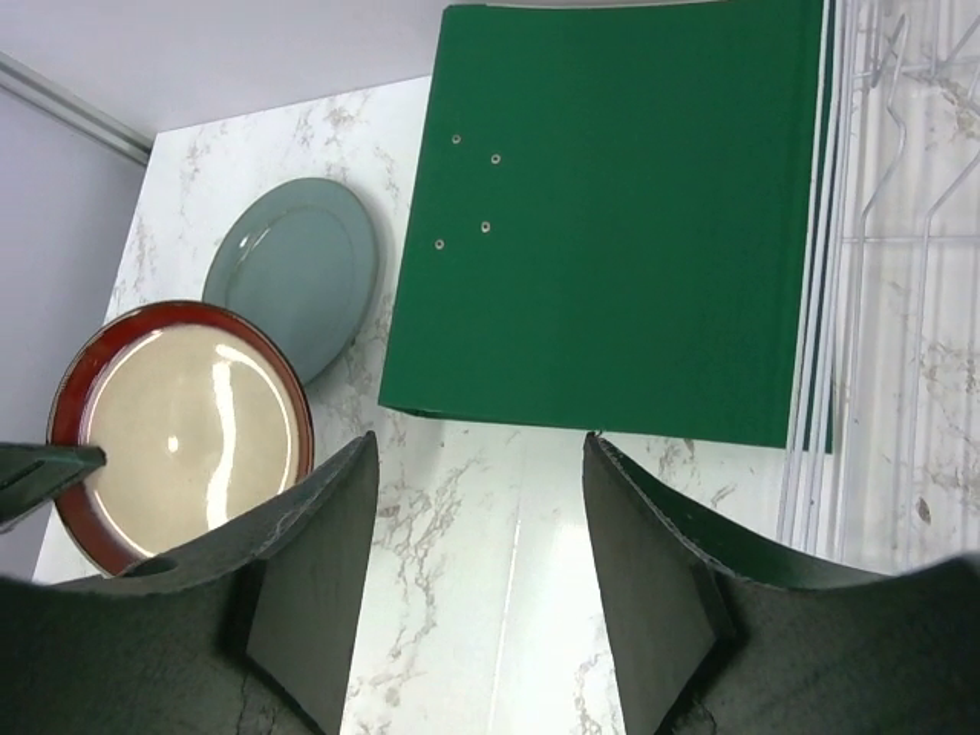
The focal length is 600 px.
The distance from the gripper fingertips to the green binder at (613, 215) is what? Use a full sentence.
Measured from the fingertips, the green binder at (613, 215) is 29 centimeters away.
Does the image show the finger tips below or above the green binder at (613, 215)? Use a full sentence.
The finger tips appear below the green binder at (613, 215) in the image.
